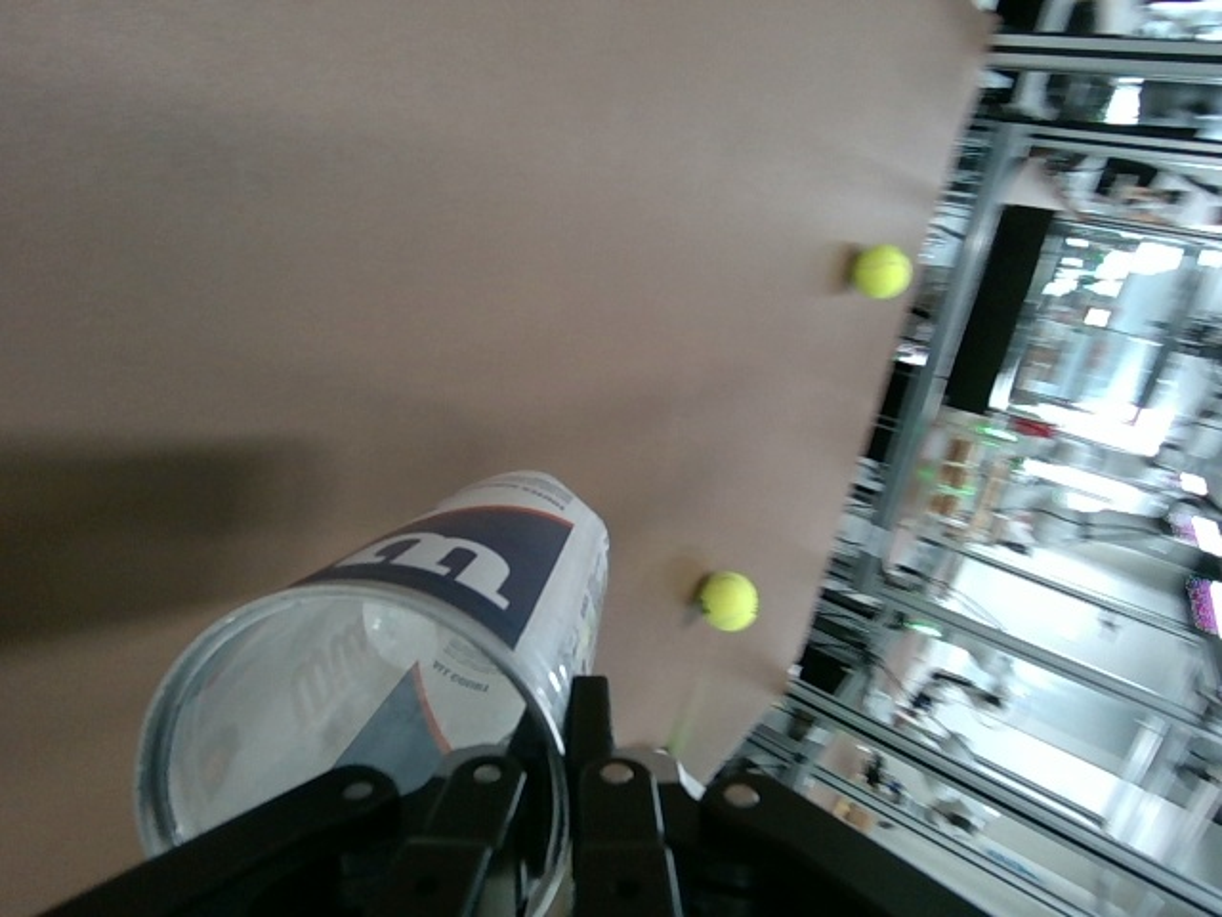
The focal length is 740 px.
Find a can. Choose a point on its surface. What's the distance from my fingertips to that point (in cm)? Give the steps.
Where the fingertips would meet: at (570, 746), depth ≈ 16.4 cm
Can: at (409, 654), depth ≈ 22.0 cm
Forward = object depth − fingertip depth = 22.0 − 16.4 = 5.6 cm
Right of the fingertips ≈ -5.1 cm
Down from the fingertips ≈ -0.6 cm
Total distance = √(forward² + right² + down²) = √(5.6² + (-5.1)² + (-0.6)²) = 7.6 cm
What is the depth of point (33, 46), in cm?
22.0
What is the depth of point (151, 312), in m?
0.271
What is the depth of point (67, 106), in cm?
23.0
